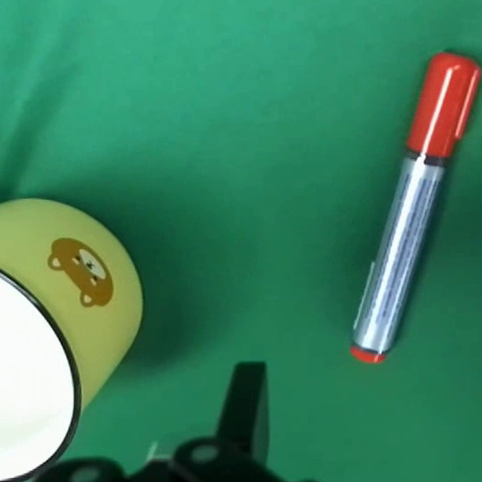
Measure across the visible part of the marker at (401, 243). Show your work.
Actual span: about 12.8 cm
Opposite edges: (366, 361), (459, 56)
Apparent span = sqrt((459 - 366)^2 + (361 - 56)^2) = 319 px
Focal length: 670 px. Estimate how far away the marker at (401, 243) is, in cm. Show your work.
Depth = focal length * actual span / apparent span = 670 * 12.8 / 319 = 26.9 cm
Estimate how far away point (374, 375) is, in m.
0.313
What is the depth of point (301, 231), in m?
0.289
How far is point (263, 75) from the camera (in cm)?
26.5
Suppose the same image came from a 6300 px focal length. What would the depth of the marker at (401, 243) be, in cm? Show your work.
Depth = focal length * actual span / apparent span = 6300 * 12.8 / 319 = 252.8 cm
